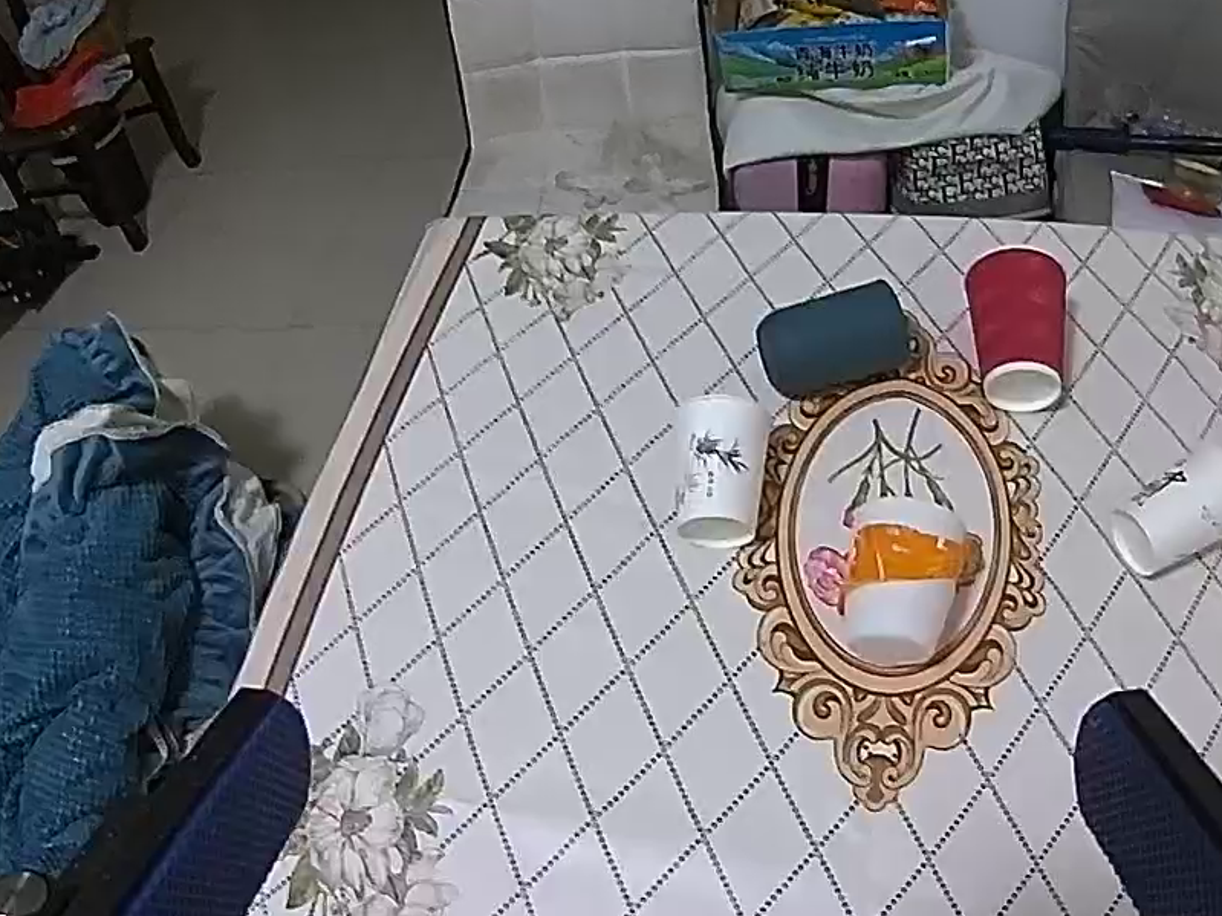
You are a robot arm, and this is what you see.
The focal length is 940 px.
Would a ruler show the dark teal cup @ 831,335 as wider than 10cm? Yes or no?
No.

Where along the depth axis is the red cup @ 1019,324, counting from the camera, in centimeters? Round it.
Roughly 67cm.

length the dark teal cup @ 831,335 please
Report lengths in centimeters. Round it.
Roughly 12cm.

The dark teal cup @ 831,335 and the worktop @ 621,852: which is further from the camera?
The dark teal cup.

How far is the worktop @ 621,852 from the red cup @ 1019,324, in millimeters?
Roughly 464mm.

